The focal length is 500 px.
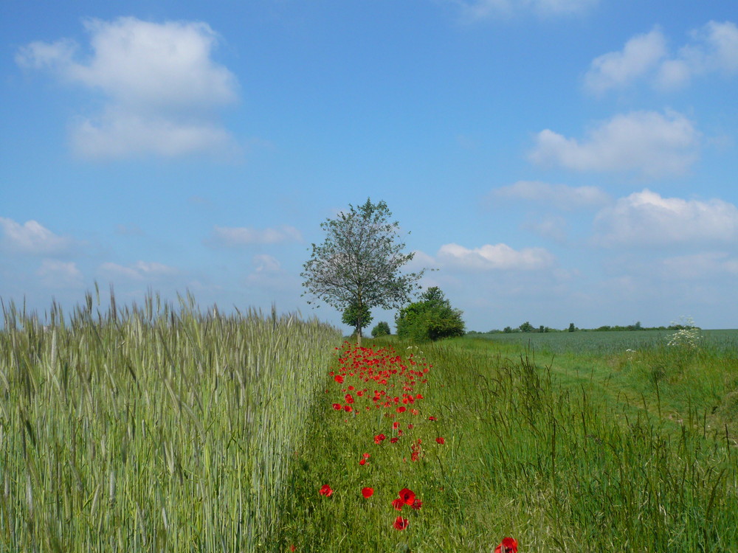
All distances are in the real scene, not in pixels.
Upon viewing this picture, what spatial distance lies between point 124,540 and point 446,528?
1947 mm

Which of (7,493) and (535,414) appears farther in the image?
(535,414)

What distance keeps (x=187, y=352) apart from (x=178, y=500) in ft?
2.33

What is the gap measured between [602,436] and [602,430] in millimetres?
86

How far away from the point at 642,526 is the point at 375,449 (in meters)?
2.57

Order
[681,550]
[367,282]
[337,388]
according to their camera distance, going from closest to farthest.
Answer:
[681,550] → [337,388] → [367,282]

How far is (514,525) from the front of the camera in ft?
9.41

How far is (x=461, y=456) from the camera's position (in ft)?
13.9

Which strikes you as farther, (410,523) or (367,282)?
(367,282)

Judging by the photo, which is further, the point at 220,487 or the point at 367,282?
the point at 367,282

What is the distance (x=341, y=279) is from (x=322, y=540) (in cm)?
1947

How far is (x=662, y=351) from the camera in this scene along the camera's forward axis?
11422mm

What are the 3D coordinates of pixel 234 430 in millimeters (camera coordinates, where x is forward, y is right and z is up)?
(2320, -627, -720)

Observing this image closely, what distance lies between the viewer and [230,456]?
2402 millimetres

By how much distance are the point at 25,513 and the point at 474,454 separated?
323 centimetres

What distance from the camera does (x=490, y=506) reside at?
3184 millimetres

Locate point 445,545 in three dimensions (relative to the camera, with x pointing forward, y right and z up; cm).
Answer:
(296, 45, -160)

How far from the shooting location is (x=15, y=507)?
6.81ft

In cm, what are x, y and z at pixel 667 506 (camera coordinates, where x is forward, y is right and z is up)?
(278, 167, -128)

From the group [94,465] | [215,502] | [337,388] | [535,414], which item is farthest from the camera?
[337,388]

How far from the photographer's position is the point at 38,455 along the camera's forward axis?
77.4 inches

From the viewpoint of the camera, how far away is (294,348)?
18.9 ft

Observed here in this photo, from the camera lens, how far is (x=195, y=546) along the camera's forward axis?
2.12 metres
